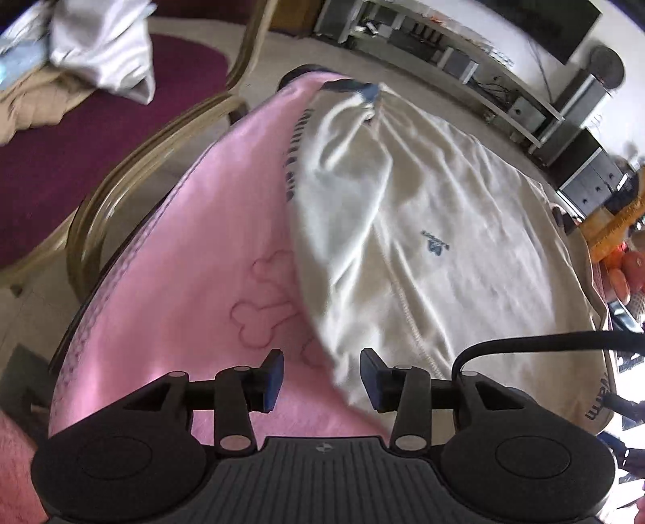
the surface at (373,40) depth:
1.520 metres
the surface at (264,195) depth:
0.230 metres
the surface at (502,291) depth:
0.265 metres
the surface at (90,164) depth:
0.153 metres
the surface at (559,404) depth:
0.223 metres
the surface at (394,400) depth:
0.099 metres
